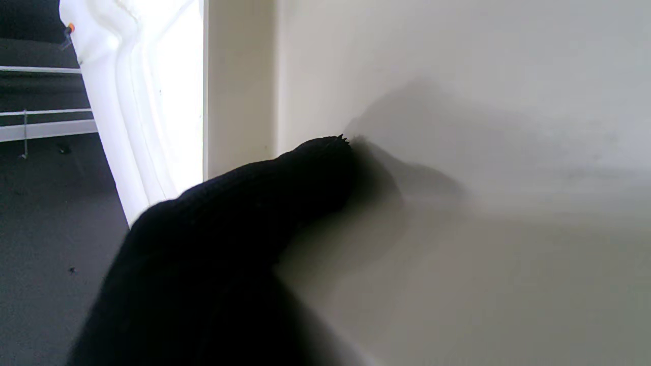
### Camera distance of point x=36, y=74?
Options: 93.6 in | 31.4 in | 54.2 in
93.6 in

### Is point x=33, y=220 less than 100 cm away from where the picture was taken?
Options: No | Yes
No

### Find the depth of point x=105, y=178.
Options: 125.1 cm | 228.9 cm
228.9 cm

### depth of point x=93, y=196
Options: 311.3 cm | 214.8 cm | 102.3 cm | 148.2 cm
214.8 cm

